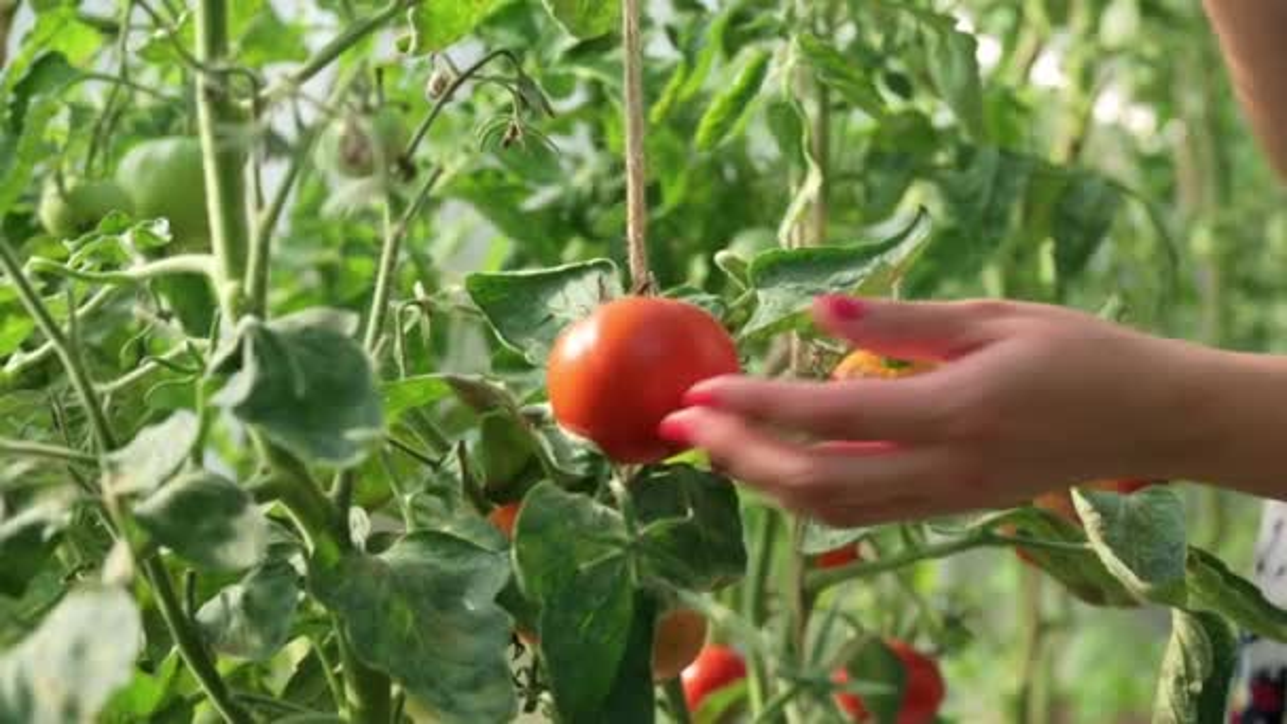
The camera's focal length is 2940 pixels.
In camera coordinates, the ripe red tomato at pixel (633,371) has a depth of 1.024 m.
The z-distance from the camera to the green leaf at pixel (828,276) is 1.100 m.
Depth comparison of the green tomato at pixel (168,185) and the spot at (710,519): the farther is the green tomato at pixel (168,185).
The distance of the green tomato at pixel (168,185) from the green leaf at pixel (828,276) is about 0.370 m.
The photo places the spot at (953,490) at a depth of 0.938 m.
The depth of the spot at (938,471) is 0.930 m.
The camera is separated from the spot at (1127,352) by 0.949 m.
